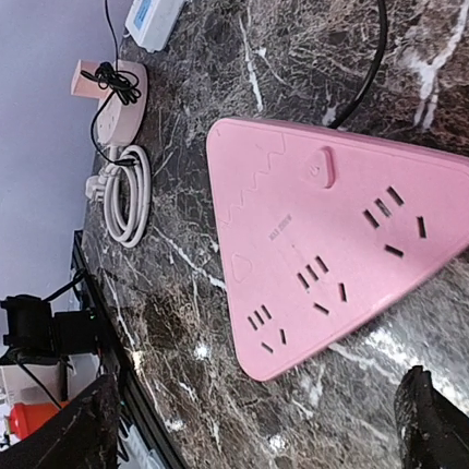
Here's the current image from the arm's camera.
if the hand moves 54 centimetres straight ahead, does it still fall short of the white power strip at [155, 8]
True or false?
False

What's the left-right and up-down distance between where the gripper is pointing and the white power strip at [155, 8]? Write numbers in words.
Ten centimetres to the left, then twelve centimetres up

